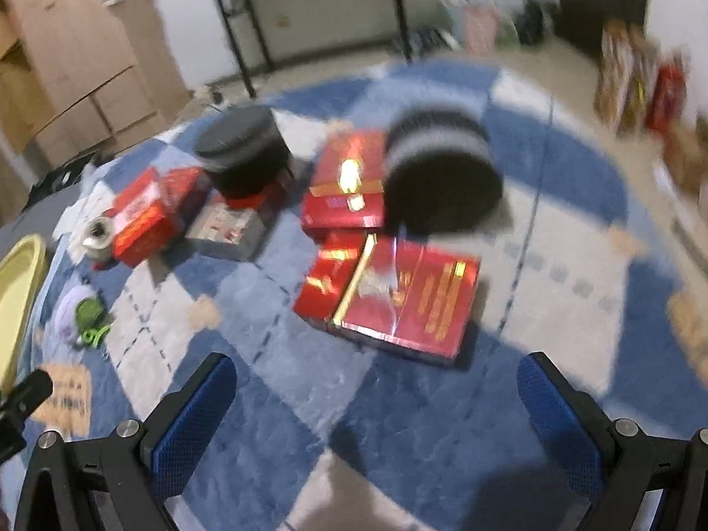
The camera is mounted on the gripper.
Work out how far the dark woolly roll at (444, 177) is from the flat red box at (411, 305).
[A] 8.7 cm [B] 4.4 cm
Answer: [A] 8.7 cm
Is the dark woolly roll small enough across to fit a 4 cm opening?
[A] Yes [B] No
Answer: [B] No
